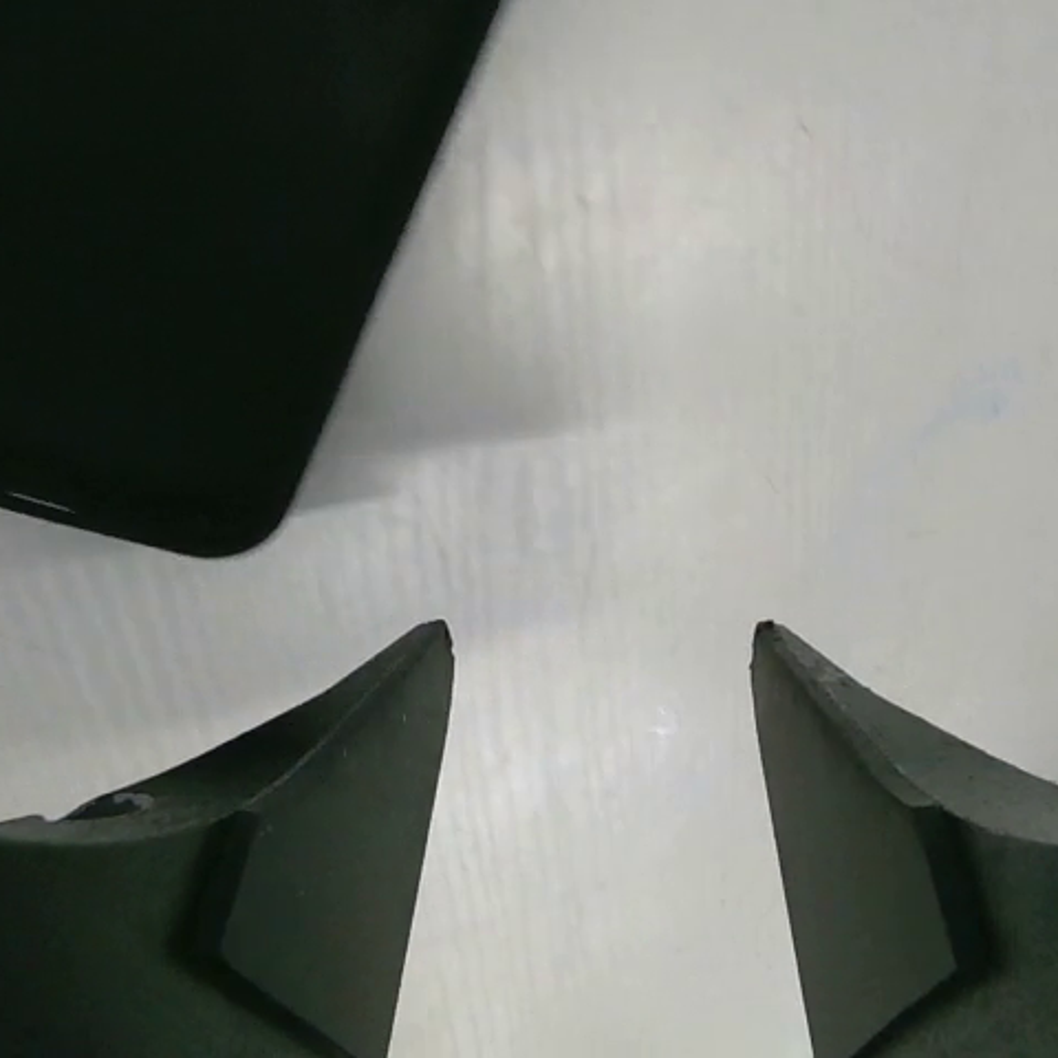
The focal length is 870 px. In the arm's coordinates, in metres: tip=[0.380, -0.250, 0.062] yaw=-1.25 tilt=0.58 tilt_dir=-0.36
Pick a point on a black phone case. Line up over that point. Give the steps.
Black phone case: at (120, 245)
Where the gripper would land: (521, 535)
Offset right in the image ~ -0.065 m
Offset up in the image ~ 0.064 m
Image right, in the arm's axes = (cos(yaw), sin(yaw)) = (cos(-1.25), sin(-1.25)) = (0.315, -0.949)
Image up, in the arm's axes = (-sin(yaw), cos(yaw)) = (0.949, 0.315)
Move = offset right * image right + offset up * image up = -0.065 * (0.315, -0.949) + 0.064 * (0.949, 0.315) = (0.040, 0.082) m
New position = tip + move = (0.380, -0.250) + (0.040, 0.082) = (0.420, -0.168) m
Distance to move = sqrt(0.040**2 + 0.082**2) = 0.091 m
Lined up before moving (within 0.02 m)? 0.091 >= 0.02, so no
